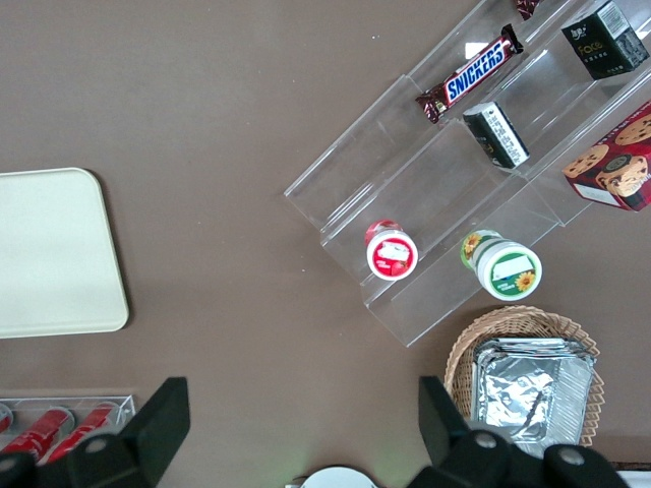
At what distance from the camera does the spot at (277, 264) appear?
Answer:
around 606 millimetres
What is the true 3D distance from the spot at (486, 342) to the spot at (277, 264)?
Answer:
around 332 millimetres
Compare the spot at (367, 283) with the spot at (356, 424): which one is closer to the camera?
Answer:
the spot at (367, 283)
How far is the spot at (548, 244) from me, looking through this camera?
Answer:
around 586 millimetres
The spot at (378, 256) to the spot at (367, 283), how far?
Answer:
around 156 millimetres
How far back from the lens is the spot at (486, 342)?
Answer:
around 601 millimetres
Find the distance between the spot at (176, 95) and the camera.
Answer:
around 547 millimetres
